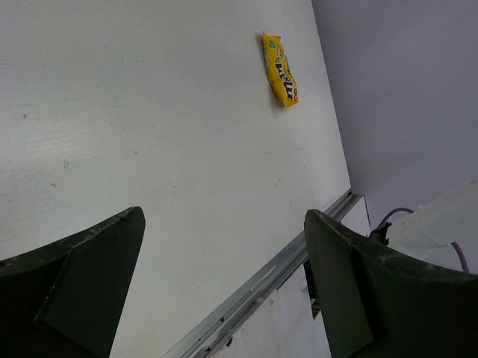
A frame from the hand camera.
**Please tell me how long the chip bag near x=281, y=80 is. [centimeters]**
Best guess, 12.3 centimeters.

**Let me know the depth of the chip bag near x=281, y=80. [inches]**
The camera is 19.3 inches from the chip bag near x=281, y=80.

